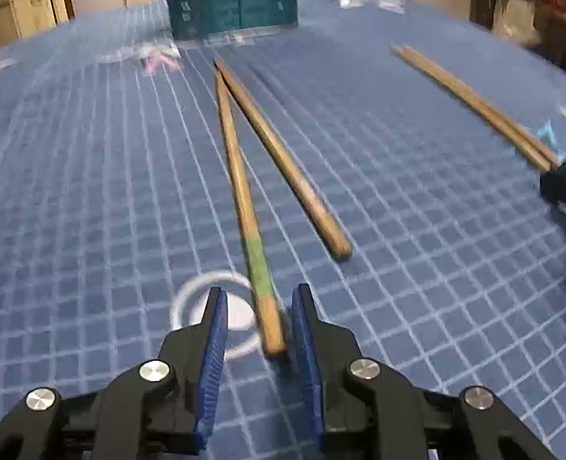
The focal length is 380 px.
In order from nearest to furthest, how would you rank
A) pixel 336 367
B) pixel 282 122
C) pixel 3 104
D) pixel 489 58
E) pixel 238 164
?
pixel 336 367, pixel 238 164, pixel 282 122, pixel 3 104, pixel 489 58

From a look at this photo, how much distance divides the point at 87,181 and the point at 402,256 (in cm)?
16.9

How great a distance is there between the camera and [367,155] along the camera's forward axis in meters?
0.203

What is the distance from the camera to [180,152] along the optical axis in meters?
0.207

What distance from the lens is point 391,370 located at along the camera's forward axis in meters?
0.079

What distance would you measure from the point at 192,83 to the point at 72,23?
0.450m

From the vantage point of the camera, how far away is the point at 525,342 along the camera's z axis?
0.119 meters

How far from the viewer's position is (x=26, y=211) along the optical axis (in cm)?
17.3

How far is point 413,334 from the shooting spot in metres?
0.127

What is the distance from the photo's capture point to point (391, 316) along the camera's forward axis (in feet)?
0.436

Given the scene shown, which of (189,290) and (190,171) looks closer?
(189,290)

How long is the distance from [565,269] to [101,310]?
20.7 cm

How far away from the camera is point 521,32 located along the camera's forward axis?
4.284 feet

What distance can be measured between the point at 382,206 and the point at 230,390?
0.108m

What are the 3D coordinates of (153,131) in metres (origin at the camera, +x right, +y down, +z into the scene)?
(-0.082, -0.062, 0.225)

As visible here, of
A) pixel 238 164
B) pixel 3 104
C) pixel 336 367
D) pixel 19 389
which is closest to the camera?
pixel 336 367

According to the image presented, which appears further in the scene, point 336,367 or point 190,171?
point 190,171

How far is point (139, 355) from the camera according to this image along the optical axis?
12.1cm

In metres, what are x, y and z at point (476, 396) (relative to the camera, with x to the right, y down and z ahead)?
(0.042, 0.036, 0.067)

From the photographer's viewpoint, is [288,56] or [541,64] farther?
[541,64]

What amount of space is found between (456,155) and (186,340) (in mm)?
186

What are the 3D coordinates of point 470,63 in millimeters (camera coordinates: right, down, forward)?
(195, -166, 323)

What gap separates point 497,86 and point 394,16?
22.9cm
